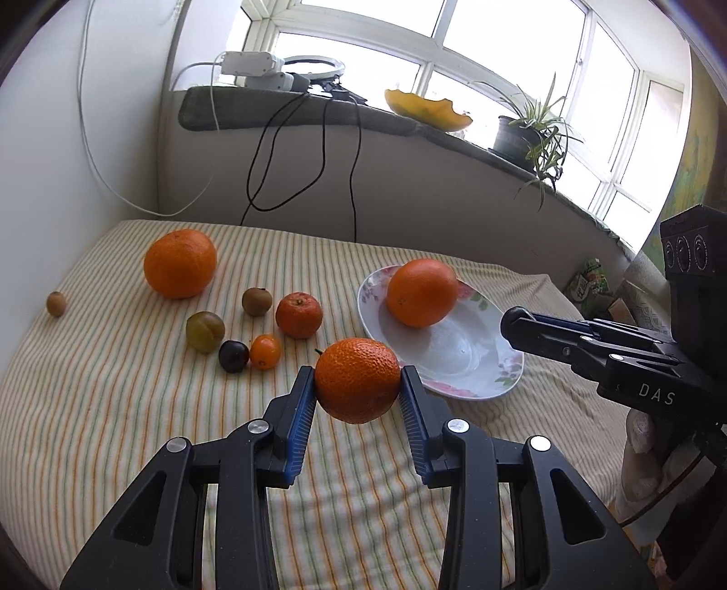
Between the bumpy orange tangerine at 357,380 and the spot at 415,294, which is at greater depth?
the spot at 415,294
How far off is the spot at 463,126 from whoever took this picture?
around 45.4 cm
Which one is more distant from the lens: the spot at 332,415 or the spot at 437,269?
the spot at 437,269
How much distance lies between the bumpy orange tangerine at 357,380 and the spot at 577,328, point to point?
around 14.3 cm
